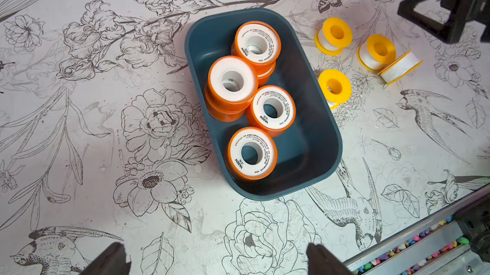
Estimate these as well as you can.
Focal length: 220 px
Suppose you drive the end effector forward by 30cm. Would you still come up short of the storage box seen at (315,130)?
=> No.
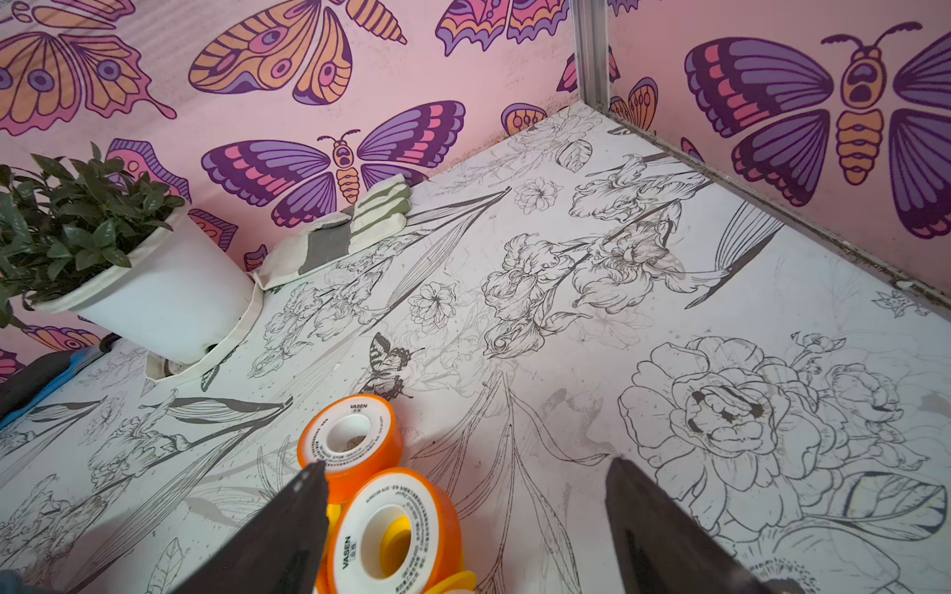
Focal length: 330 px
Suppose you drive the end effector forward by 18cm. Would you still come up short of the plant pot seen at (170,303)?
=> Yes.
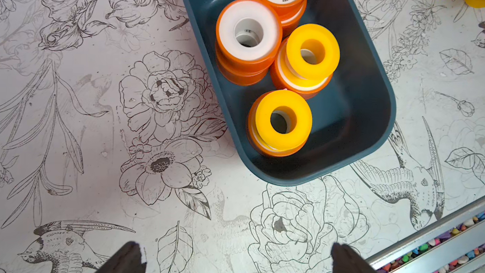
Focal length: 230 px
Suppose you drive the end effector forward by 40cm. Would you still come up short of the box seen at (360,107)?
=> No.
